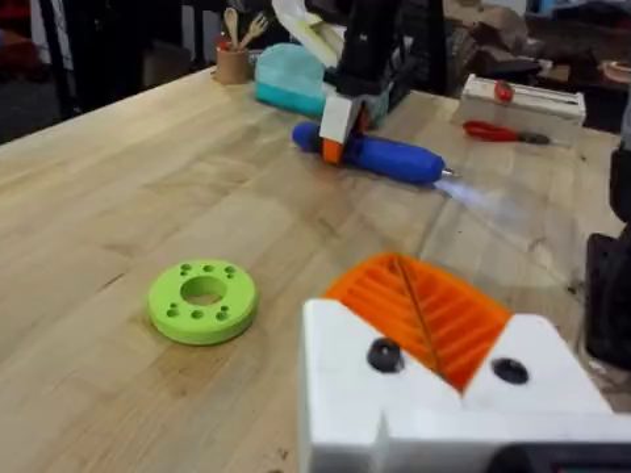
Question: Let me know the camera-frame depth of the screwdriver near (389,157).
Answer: From the look of it, the screwdriver near (389,157) is 59.1 centimetres from the camera.

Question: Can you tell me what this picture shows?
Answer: A wooden work table seen from a robot's wrist, with a green holed disc in front and another gripper holding a blue tool farther back.

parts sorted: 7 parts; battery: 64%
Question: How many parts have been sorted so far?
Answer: 7 parts

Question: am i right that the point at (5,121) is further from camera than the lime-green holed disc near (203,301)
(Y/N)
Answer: Y.

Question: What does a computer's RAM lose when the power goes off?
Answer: The data stored in it

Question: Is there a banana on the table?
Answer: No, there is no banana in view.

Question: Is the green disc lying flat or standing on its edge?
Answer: It is lying flat on the table.

